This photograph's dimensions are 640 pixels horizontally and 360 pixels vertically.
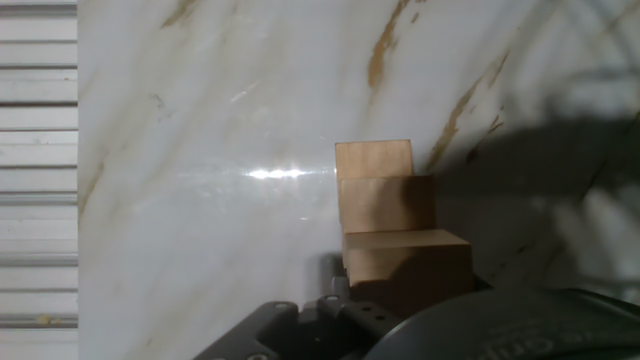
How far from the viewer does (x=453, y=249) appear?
177 millimetres

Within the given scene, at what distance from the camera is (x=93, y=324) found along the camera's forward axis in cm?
33.1

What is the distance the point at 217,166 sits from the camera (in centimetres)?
33.1

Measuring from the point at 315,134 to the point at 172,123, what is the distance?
0.105m

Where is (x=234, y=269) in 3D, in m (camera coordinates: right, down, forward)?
(-0.067, 0.064, 0.330)

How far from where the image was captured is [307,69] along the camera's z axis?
331 millimetres

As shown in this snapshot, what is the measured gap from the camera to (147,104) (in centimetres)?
33.2

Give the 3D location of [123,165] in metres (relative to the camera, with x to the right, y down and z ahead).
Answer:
(-0.148, -0.012, 0.332)

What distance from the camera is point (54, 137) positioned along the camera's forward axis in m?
0.334

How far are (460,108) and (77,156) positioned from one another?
28.2 cm

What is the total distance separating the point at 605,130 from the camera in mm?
329

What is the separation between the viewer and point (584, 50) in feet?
1.081

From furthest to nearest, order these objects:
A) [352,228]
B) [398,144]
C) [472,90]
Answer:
1. [472,90]
2. [398,144]
3. [352,228]

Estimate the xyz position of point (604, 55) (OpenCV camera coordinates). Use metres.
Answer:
(0.202, -0.092, 0.329)

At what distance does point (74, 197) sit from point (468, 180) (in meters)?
0.288

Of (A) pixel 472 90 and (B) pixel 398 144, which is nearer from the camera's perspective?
(B) pixel 398 144

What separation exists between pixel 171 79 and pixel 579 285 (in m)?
0.332

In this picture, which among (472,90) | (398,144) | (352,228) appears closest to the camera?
(352,228)

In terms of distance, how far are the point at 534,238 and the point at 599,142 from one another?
84mm

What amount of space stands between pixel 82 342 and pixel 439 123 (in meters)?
0.305

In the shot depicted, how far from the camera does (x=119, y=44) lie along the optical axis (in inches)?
13.09

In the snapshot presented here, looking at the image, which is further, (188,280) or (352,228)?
(188,280)
